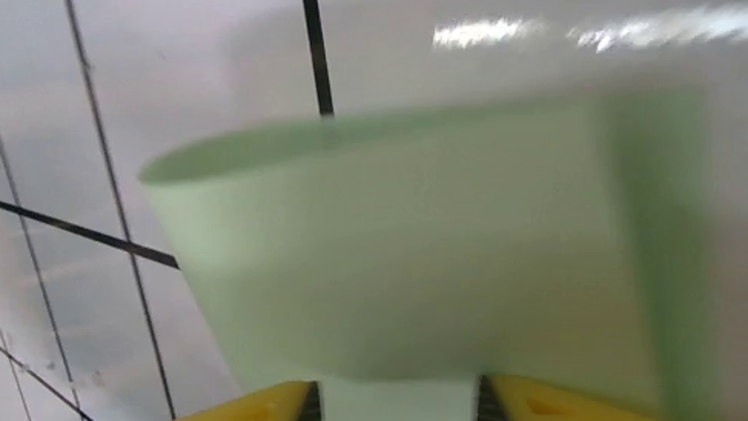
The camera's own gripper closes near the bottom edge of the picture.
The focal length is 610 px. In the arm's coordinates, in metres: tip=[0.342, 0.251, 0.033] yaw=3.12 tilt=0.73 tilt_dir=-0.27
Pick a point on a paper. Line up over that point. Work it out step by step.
Paper: at (418, 241)
Where the gripper would land: (458, 365)
Gap right in the picture ≈ -0.006 m
Gap up in the picture ≈ 0.022 m
Picture right, in the arm's axes = (cos(yaw), sin(yaw)) = (cos(3.12), sin(3.12)) = (-1.000, 0.022)
Picture up, in the arm's axes = (-sin(yaw), cos(yaw)) = (-0.022, -1.000)
Move = gap right × picture right + gap up × picture up = -0.006 × (-1.000, 0.022) + 0.022 × (-0.022, -1.000) = (0.006, -0.022) m
Target = tip + move = (0.342, 0.251) + (0.006, -0.022) = (0.348, 0.229) m
Length of the move = √(0.006² + (-0.022)²) = 0.023 m
Lined up before the move (within 0.02 m)? 0.023 ≥ 0.02, so no
